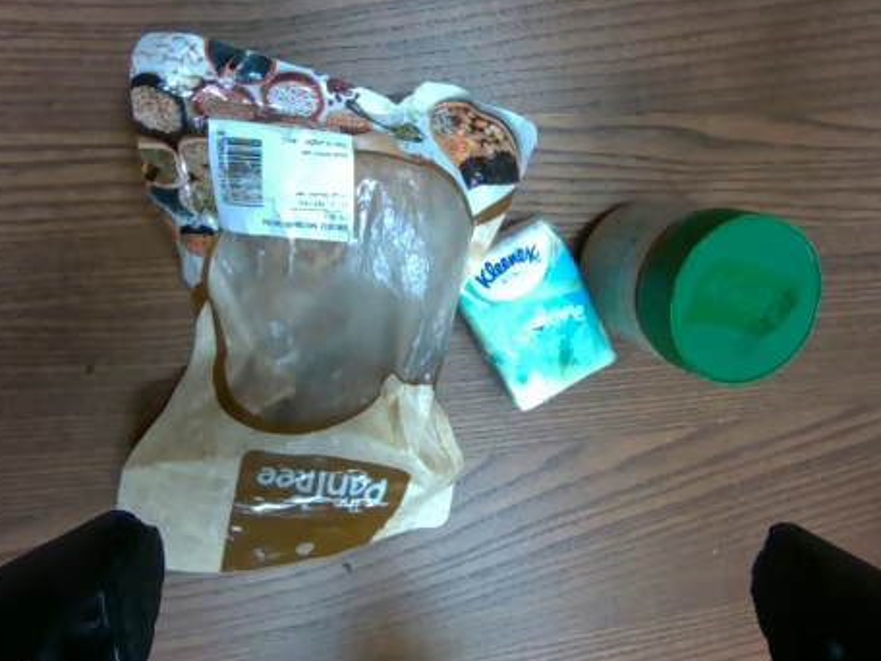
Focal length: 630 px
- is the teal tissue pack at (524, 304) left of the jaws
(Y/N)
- N.
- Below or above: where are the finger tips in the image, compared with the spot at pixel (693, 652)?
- Above.
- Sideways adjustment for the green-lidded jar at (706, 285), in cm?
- Right 9.3 cm.
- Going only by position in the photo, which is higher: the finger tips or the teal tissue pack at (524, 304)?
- The teal tissue pack at (524, 304).
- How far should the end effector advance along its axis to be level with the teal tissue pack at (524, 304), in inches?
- ~7.1 in.
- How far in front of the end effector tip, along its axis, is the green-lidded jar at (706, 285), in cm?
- ~14.3 cm.
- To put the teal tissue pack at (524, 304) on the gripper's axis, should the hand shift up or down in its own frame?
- Down.
